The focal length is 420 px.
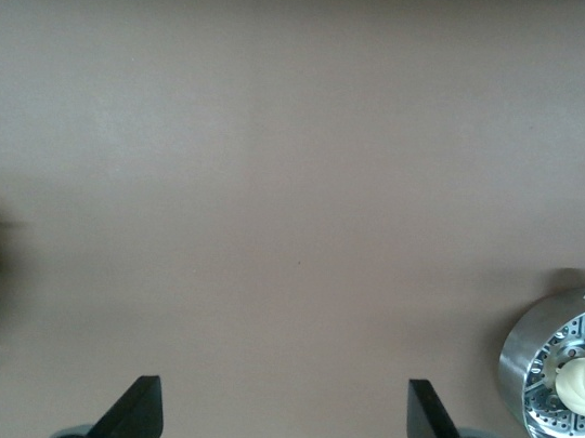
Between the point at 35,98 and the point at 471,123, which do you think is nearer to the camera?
the point at 471,123

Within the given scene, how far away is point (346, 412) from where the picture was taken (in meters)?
0.599

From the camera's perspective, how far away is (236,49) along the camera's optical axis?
56.2cm

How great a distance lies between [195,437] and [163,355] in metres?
0.137

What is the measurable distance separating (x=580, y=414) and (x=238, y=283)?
0.502 m

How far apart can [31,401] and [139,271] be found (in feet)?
0.875

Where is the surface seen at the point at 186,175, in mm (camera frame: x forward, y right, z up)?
(584, -143, 59)

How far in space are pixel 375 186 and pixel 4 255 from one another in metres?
0.534

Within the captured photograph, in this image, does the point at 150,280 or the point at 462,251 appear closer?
the point at 462,251

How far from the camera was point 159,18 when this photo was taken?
0.566 meters

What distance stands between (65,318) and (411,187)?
0.527 metres

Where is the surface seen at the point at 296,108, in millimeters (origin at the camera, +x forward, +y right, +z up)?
(563, 6, 146)

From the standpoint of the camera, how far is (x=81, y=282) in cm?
61.1

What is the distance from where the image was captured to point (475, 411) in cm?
58.4

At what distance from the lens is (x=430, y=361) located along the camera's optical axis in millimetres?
582

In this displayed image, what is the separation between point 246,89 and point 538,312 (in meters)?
0.493

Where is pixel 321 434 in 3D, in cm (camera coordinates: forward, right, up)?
(60.6, 4.3, -32.0)

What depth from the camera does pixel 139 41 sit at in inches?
22.48

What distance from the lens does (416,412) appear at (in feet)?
0.431

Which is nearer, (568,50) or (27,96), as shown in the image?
(568,50)

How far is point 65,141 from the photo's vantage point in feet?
1.944
